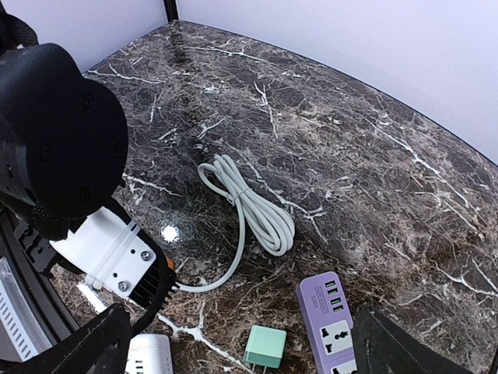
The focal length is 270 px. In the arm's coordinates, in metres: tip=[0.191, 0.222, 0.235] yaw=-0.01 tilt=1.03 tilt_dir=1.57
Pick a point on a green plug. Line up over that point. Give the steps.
Green plug: at (264, 347)
Where the gripper would land: (245, 337)
Error right in the picture ≈ 0.021 m
Error up in the picture ≈ -0.013 m
Picture right, in the arm's axes = (cos(yaw), sin(yaw)) = (cos(-0.01), sin(-0.01)) = (1.000, -0.010)
Picture up, in the arm's axes = (-sin(yaw), cos(yaw)) = (0.010, 1.000)
Move = error right · picture right + error up · picture up = 0.021 · (1.000, -0.010) + (-0.013) · (0.010, 1.000) = (0.021, -0.013) m
Goal = tip + move = (0.191, 0.222) + (0.021, -0.013) = (0.212, 0.209) m
Distance to move = √(0.021² + (-0.013)²) = 0.025 m
Lined up before moving (within 0.02 m)? 0.025 ≥ 0.02, so no
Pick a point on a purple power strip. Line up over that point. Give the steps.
Purple power strip: at (331, 312)
Where the gripper would land: (245, 337)
Error right in the picture ≈ 0.097 m
Error up in the picture ≈ 0.022 m
Picture right, in the arm's axes = (cos(yaw), sin(yaw)) = (cos(-0.01), sin(-0.01)) = (1.000, -0.010)
Picture up, in the arm's axes = (-sin(yaw), cos(yaw)) = (0.010, 1.000)
Move = error right · picture right + error up · picture up = 0.097 · (1.000, -0.010) + 0.022 · (0.010, 1.000) = (0.097, 0.021) m
Goal = tip + move = (0.191, 0.222) + (0.097, 0.021) = (0.288, 0.243) m
Distance to move = √(0.097² + 0.021²) = 0.099 m
Lined up before moving (within 0.02 m)? 0.099 ≥ 0.02, so no
